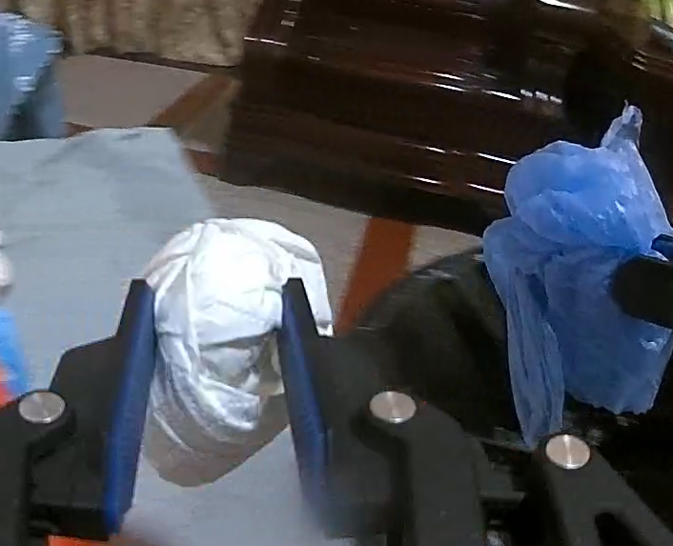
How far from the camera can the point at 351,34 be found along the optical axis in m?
1.484

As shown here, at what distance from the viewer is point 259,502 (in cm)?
26.4

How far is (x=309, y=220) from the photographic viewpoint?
4.552 ft

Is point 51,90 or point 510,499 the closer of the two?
point 510,499

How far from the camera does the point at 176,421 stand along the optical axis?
0.117 m

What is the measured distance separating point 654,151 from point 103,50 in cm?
213.5

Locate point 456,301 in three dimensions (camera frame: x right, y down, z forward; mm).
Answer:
(85, 22, 414)

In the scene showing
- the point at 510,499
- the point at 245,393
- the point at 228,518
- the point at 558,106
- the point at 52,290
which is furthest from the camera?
the point at 558,106

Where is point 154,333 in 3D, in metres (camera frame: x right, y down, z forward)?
(-0.035, 0.012, 0.111)

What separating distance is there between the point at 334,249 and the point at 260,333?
1.195 meters

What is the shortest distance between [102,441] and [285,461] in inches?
8.44

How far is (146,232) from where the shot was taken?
1.411 feet

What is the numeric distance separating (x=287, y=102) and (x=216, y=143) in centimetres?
38.8

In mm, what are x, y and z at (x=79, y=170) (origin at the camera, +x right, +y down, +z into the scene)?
(-229, -88, 483)

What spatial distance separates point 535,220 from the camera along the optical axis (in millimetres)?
176

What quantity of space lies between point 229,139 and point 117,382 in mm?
1391

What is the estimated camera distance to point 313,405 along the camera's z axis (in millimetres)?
87

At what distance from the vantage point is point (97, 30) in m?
2.110

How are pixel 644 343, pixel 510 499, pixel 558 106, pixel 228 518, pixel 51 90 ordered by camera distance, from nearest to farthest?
pixel 510 499
pixel 644 343
pixel 228 518
pixel 51 90
pixel 558 106

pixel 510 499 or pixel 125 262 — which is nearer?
pixel 510 499

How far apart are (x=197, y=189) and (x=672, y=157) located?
1.748m

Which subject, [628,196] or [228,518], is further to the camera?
[228,518]

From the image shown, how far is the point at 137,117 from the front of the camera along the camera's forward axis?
171.3cm
